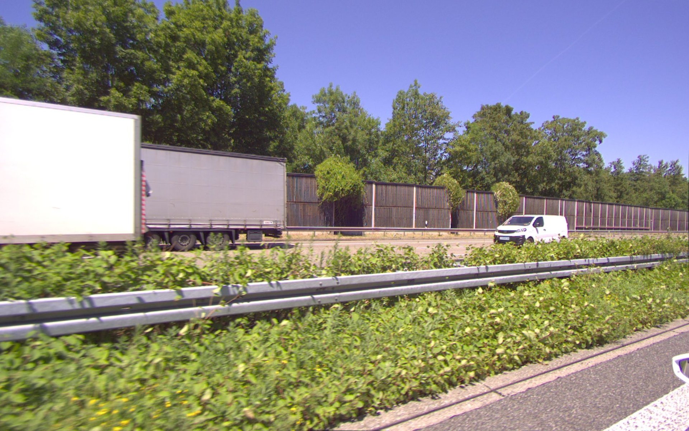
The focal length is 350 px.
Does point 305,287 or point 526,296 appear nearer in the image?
point 305,287

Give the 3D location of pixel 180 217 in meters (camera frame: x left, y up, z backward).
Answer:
(3.43, 0.02, -7.28)

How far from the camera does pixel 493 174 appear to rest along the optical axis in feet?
129

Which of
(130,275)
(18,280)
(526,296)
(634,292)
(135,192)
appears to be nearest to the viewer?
(18,280)

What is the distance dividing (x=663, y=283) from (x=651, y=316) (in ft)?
8.66

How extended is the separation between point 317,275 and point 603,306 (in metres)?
4.13

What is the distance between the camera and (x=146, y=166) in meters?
6.94

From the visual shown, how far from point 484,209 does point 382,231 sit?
1263cm

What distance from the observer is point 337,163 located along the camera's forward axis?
2621cm

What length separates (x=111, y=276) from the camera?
10.3 ft

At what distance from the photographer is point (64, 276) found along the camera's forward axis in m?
3.06

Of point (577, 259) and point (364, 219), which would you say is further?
point (364, 219)

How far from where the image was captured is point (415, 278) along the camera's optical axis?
4.86 meters

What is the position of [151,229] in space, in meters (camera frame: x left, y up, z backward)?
(3.88, -0.22, -7.00)

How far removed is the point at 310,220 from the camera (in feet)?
55.5

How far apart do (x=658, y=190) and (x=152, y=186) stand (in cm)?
8944

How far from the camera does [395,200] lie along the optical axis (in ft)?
99.0

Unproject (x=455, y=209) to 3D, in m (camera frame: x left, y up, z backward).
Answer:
(-10.67, 0.86, -34.76)

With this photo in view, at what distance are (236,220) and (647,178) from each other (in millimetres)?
83178

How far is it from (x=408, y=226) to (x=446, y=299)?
2394cm

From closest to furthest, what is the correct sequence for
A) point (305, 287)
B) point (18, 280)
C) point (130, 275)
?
point (18, 280), point (130, 275), point (305, 287)

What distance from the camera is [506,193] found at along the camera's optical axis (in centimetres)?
3587

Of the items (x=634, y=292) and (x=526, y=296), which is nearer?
(x=526, y=296)
